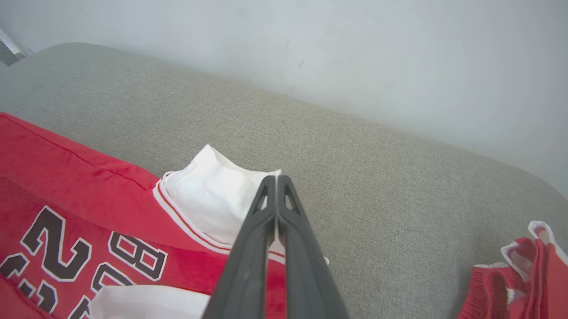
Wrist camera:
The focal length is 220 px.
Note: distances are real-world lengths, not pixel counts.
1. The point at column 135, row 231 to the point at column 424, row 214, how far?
30 centimetres.
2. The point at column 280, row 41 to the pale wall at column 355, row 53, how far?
14 centimetres.
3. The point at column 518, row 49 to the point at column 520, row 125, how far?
14 centimetres.
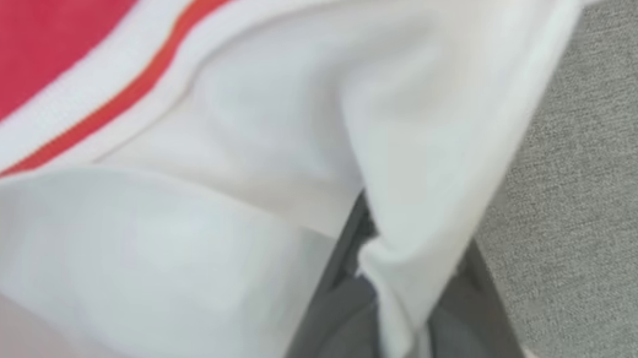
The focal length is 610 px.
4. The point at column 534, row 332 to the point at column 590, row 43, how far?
9 centimetres.
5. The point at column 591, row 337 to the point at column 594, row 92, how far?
8 centimetres.
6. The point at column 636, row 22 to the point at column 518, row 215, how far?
7 centimetres.
